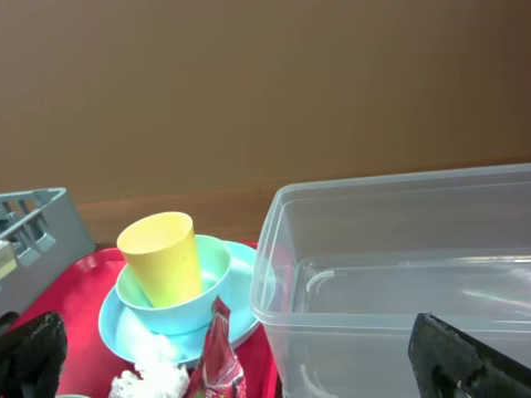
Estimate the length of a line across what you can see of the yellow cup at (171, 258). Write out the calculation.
Actual span ≈ 6.7 cm
Opposite edges: (126, 266), (197, 254)
Span in pixels = √((197 − 126)² + (266 − 254)²) = 72 px
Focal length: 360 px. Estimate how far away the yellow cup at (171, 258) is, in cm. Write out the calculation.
Depth = focal length × actual span / span in pixels = 360 × 6.7 / 72 = 33.5 cm
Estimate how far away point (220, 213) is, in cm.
56.7
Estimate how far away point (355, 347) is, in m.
0.208
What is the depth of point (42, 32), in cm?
57.7
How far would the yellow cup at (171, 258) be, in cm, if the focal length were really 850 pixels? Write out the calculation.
Depth = focal length × actual span / span in pixels = 850 × 6.7 / 72 = 79.1 cm
